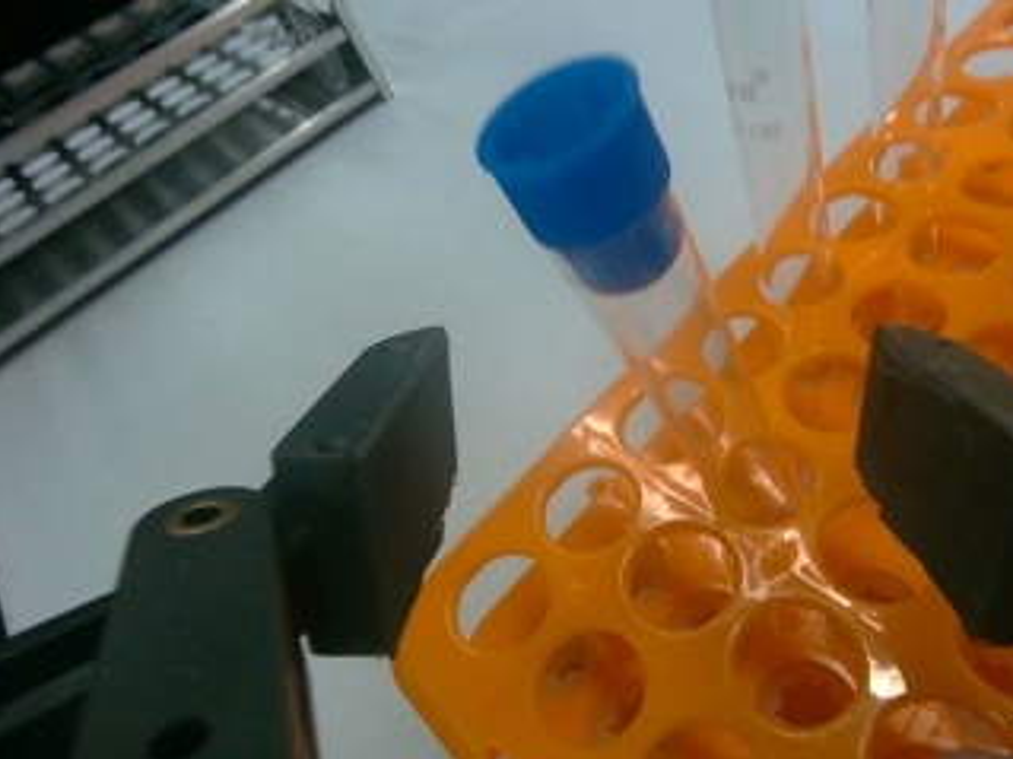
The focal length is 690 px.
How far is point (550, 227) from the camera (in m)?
0.06
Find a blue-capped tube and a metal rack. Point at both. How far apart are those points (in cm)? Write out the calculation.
Blue-capped tube: at (573, 160), depth ≈ 5.7 cm
Metal rack: at (106, 141), depth ≈ 30.3 cm
Difference in the image plane ≈ 23.6 cm
Depth difference = 30.3 - 5.7 = 24.6 cm
Total distance = √(difference in the image plane² + depth difference²) = √(23.6² + 24.6²) = 34.1 cm
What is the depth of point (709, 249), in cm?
23.5
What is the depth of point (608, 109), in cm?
6.0
